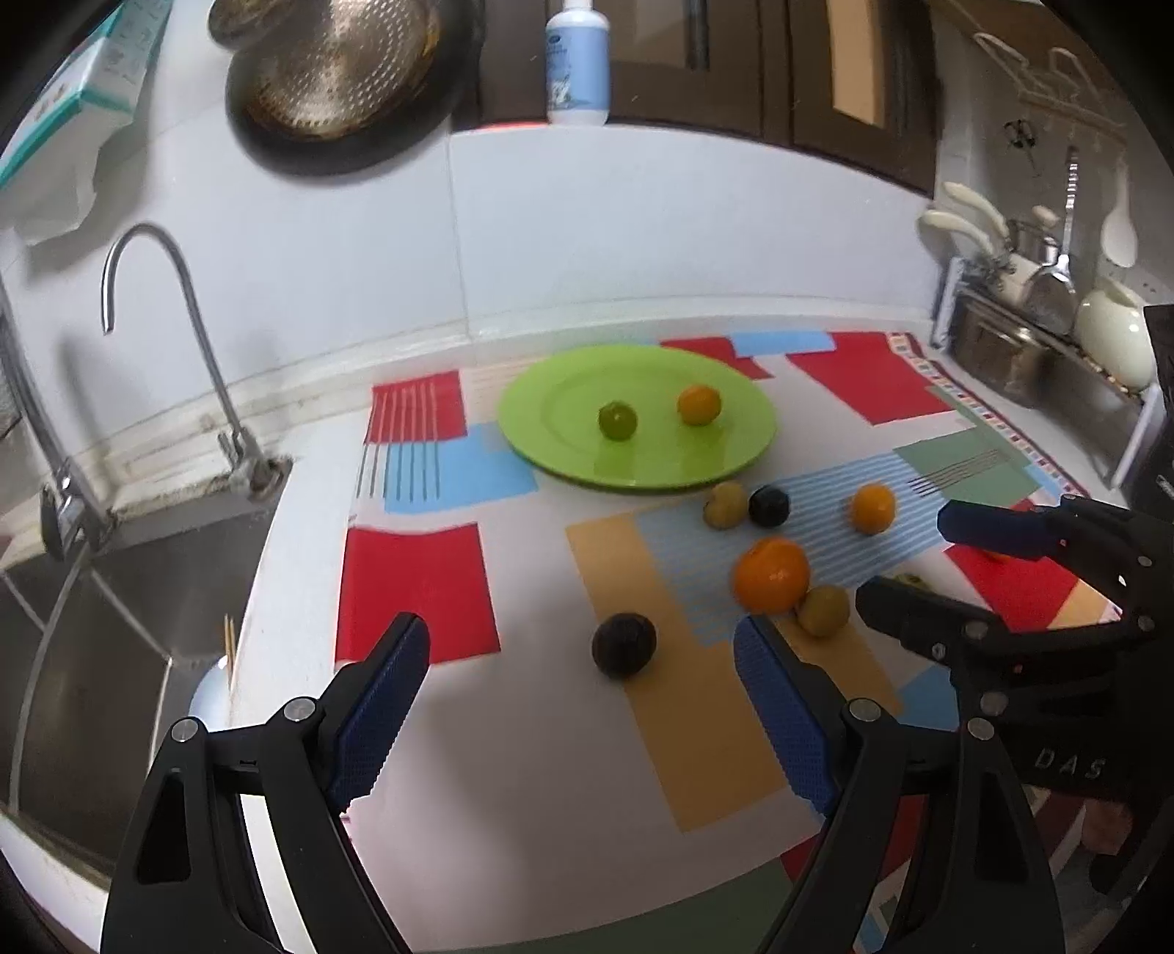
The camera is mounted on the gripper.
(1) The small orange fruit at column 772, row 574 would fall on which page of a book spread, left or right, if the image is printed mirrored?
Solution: left
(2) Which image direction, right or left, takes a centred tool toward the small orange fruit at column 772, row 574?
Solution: right
